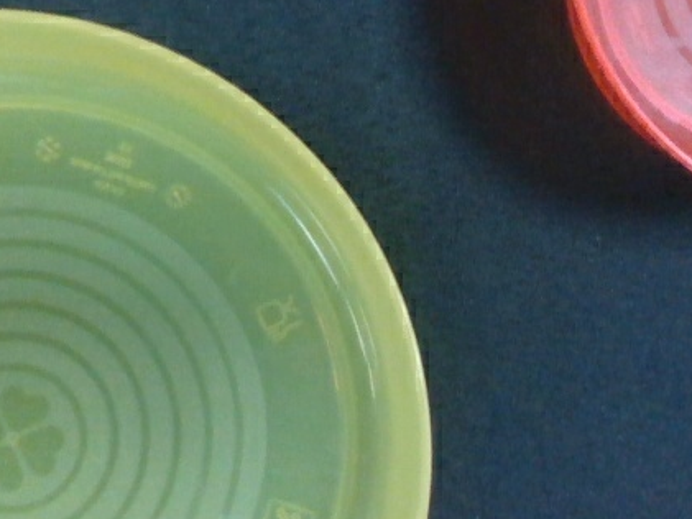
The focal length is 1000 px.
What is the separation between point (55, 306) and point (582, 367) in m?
0.119

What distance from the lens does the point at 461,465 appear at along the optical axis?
9.00 inches

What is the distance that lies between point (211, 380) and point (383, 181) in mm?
59

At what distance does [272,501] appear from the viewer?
222 mm

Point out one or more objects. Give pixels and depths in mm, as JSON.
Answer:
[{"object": "yellow plate", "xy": [83, 350], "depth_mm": 222}]

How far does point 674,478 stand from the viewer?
229 millimetres

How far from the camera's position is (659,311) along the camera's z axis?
22.9cm

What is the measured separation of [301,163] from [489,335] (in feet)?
0.196

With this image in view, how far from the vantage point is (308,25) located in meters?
0.226

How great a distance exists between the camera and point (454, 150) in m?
0.227

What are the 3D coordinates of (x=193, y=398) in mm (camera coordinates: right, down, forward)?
(-34, 31, 223)

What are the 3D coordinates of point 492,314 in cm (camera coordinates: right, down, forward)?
(3.3, 1.2, 22.8)

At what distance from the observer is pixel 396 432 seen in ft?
0.696

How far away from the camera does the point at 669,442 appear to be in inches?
9.01

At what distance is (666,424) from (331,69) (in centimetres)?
11.0
